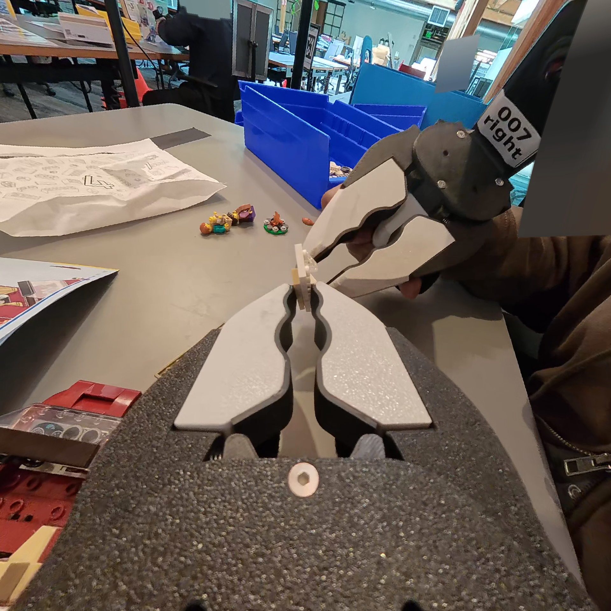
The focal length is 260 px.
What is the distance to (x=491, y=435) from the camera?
2.40 inches

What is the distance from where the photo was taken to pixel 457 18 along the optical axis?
4.274 metres

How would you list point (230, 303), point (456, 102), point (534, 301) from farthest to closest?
point (456, 102) > point (534, 301) > point (230, 303)

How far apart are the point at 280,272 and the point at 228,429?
0.234 m

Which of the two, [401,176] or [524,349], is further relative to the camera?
[524,349]

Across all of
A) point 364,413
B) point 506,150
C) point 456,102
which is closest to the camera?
point 364,413

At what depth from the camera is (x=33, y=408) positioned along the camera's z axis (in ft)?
0.384

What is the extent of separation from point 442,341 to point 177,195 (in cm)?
35.2

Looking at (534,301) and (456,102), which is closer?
(534,301)

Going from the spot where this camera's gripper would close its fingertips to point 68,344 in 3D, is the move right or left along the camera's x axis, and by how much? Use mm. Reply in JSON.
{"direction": "left", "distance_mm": 168}

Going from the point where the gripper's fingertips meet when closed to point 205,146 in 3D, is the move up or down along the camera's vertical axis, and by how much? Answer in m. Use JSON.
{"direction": "up", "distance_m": 0.293}

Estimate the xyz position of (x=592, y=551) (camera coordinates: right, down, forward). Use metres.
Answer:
(0.173, 0.148, 0.155)

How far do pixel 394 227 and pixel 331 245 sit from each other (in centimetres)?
6.6

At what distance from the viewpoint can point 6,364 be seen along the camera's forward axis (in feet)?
0.544

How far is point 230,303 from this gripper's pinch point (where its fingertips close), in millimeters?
119

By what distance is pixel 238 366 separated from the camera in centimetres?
7.9

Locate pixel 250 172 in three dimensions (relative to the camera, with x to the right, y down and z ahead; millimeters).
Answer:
(-96, -233, 450)

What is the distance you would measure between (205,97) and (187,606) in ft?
7.488

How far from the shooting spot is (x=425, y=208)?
0.176m

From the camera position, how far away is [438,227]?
16.0 centimetres

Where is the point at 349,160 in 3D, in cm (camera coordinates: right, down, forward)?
(9.6, -31.7, 55.9)

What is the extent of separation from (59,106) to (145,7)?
1591mm

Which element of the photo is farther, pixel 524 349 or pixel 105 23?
pixel 105 23

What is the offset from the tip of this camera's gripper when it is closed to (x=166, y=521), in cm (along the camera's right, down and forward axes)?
(-2.4, 4.7, -10.0)

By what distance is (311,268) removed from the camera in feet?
0.447

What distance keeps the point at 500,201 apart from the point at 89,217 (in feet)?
1.160

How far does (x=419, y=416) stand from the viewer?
6.5 centimetres
